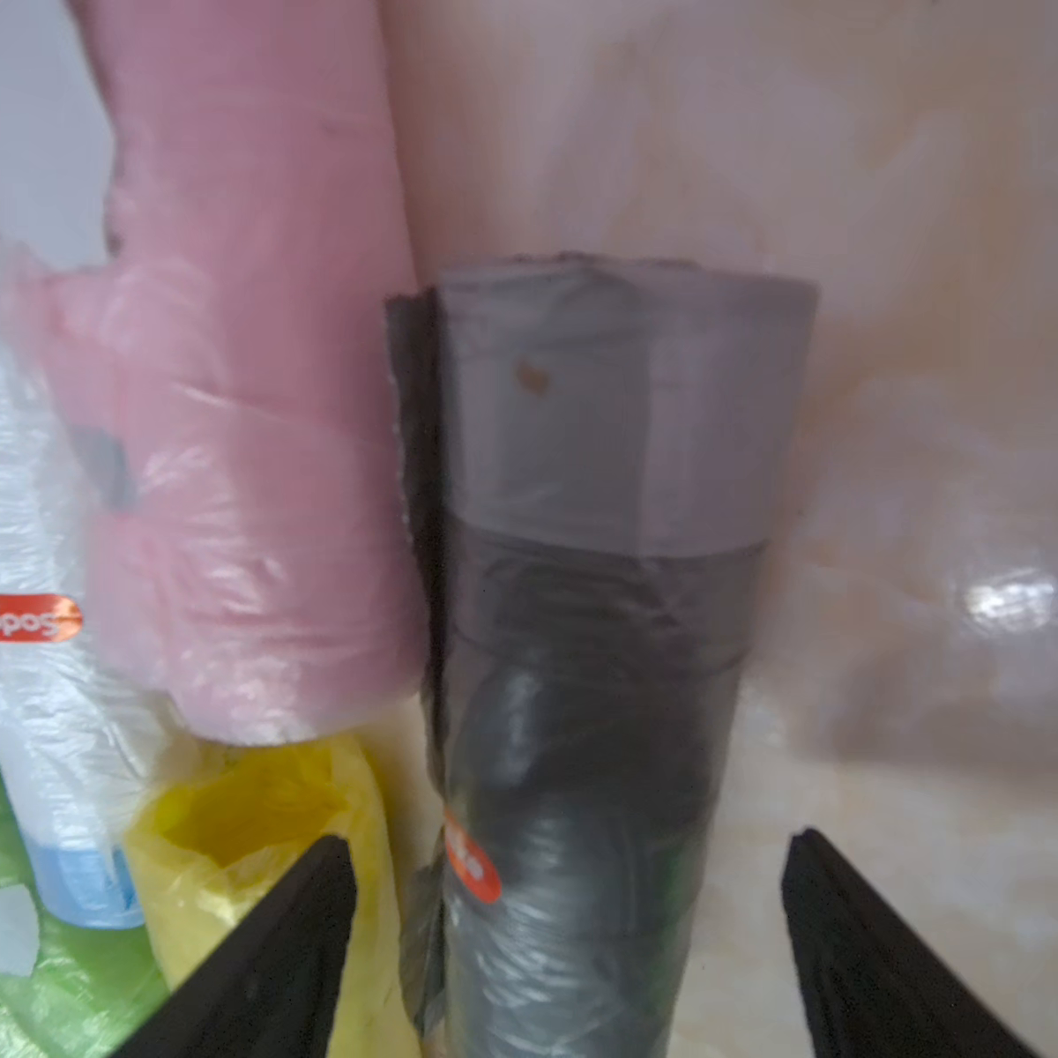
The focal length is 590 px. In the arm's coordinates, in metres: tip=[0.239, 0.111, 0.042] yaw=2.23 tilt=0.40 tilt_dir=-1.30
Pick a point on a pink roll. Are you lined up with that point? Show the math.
Pink roll: at (209, 350)
Where the gripper would land: (561, 869)
Gap right in the image ≈ -0.037 m
Gap up in the image ≈ 0.075 m
Image right, in the arm's axes = (cos(yaw), sin(yaw)) = (cos(2.23), sin(2.23)) = (-0.612, 0.790)
Image up, in the arm's axes = (-sin(yaw), cos(yaw)) = (-0.790, -0.612)
Move = gap right × image right + gap up × image up = -0.037 × (-0.612, 0.790) + 0.075 × (-0.790, -0.612) = (-0.037, -0.075) m
New position = tip + move = (0.239, 0.111) + (-0.037, -0.075) = (0.202, 0.036) m
Distance to move = √((-0.037)² + (-0.075)²) = 0.084 m
Lined up (within 0.02 m)? 0.084 ≥ 0.02, so no
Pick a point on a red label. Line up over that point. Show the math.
Red label: at (468, 861)
Where the gripper would land: (561, 869)
Gap right in the image ≈ -0.013 m
Gap up in the image ≈ 0.003 m
Image right, in the arm's axes = (cos(yaw), sin(yaw)) = (cos(2.23), sin(2.23)) = (-0.612, 0.790)
Image up, in the arm's axes = (-sin(yaw), cos(yaw)) = (-0.790, -0.612)
Move = gap right × image right + gap up × image up = -0.013 × (-0.612, 0.790) + 0.003 × (-0.790, -0.612) = (0.006, -0.012) m
New position = tip + move = (0.239, 0.111) + (0.006, -0.012) = (0.245, 0.099) m
Distance to move = √(0.006² + (-0.012)²) = 0.013 m
Lined up before moving (within 0.02 m)? 0.013 < 0.02, so yes
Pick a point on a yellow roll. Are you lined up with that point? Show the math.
Yellow roll: at (227, 831)
Where the gripper would land: (561, 869)
Gap right in the image ≈ -0.073 m
Gap up in the image ≈ -0.016 m, ignoring height (the point only appears above the landing spot because of the viewpoint)
Image right, in the arm's axes = (cos(yaw), sin(yaw)) = (cos(2.23), sin(2.23)) = (-0.612, 0.790)
Image up, in the arm's axes = (-sin(yaw), cos(yaw)) = (-0.790, -0.612)
Move = gap right × image right + gap up × image up = -0.073 × (-0.612, 0.790) + (-0.016) × (-0.790, -0.612) = (0.057, -0.048) m
New position = tip + move = (0.239, 0.111) + (0.057, -0.048) = (0.296, 0.063) m
Distance to move = √(0.057² + (-0.048)²) = 0.075 m
Lined up (within 0.02 m)? 0.075 ≥ 0.02, so no
